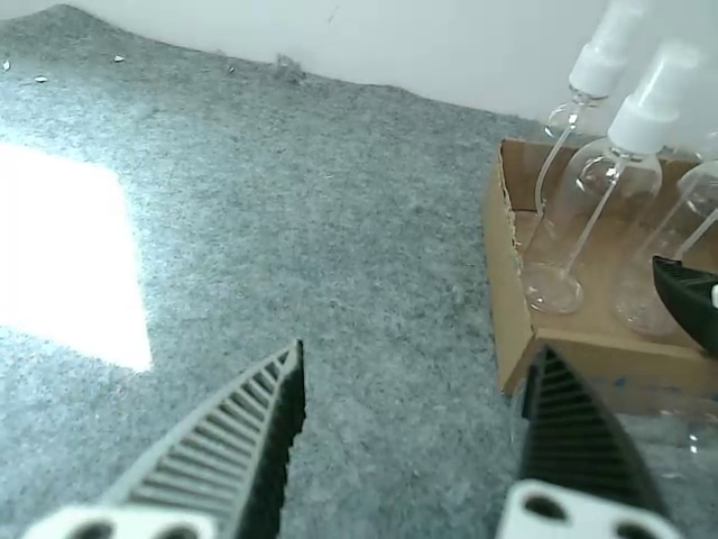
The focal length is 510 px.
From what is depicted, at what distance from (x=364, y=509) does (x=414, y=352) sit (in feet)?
0.275

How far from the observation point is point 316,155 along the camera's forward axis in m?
0.385

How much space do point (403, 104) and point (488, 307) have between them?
23.1 centimetres

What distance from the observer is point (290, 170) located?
14.57 inches

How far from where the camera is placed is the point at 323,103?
0.439 m

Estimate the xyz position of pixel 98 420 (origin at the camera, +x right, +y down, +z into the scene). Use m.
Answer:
(-0.117, 0.067, 0.229)

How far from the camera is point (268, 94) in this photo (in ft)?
1.451

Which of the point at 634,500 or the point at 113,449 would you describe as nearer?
the point at 634,500

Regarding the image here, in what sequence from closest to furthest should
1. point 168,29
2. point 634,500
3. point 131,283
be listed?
point 634,500 < point 131,283 < point 168,29

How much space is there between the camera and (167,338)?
26.1 centimetres

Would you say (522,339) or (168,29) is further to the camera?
(168,29)

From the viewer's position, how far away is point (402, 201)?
35.5 cm

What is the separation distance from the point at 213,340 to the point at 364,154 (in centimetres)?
19.5

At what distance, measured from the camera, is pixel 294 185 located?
0.358 m

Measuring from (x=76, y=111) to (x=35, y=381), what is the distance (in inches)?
9.81

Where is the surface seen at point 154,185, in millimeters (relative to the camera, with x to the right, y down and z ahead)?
(-138, -58, 345)

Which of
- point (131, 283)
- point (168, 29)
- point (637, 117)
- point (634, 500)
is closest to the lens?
point (634, 500)

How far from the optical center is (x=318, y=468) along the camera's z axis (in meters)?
0.221

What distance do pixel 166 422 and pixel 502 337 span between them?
168 mm

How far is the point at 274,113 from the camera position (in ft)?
1.383

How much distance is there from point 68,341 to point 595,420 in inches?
9.78

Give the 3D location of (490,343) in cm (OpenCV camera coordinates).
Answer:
(7.2, 3.9, 27.5)

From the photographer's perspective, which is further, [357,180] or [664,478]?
[357,180]
